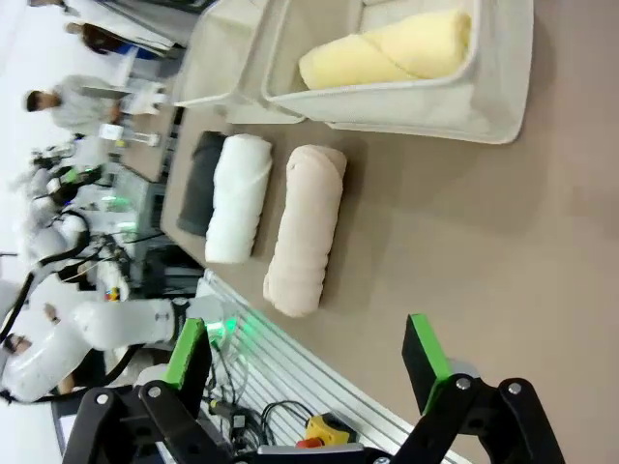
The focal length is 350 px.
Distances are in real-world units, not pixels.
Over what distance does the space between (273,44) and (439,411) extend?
1.485 ft

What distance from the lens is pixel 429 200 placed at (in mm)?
364

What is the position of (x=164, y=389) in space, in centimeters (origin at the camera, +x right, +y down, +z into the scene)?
(-4.2, 4.3, 8.9)

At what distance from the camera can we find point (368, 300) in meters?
0.413

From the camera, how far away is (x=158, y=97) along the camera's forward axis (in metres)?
1.959

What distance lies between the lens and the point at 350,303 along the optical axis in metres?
0.435

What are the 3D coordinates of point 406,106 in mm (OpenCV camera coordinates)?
(85, -117, 286)

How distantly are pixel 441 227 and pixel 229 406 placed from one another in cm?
76.5

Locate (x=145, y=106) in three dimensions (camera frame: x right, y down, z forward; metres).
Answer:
(-1.145, -0.921, 2.121)

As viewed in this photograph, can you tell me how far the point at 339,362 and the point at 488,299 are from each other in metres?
0.216

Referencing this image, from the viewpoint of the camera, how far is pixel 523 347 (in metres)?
0.273

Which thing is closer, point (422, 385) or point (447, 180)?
point (422, 385)

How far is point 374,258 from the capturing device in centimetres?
41.3

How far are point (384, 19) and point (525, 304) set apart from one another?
16.03 inches

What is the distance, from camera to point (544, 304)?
0.264 m

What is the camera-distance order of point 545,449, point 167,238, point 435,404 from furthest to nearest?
1. point 167,238
2. point 435,404
3. point 545,449

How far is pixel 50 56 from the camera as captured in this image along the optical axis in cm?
286.2

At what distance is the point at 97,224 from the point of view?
1.780 m

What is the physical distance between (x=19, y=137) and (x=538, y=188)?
4.424 m

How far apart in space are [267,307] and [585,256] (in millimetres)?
461

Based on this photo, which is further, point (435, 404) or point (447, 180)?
point (447, 180)

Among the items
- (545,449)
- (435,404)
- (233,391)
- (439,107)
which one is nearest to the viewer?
(545,449)

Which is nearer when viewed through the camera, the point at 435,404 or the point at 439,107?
the point at 435,404
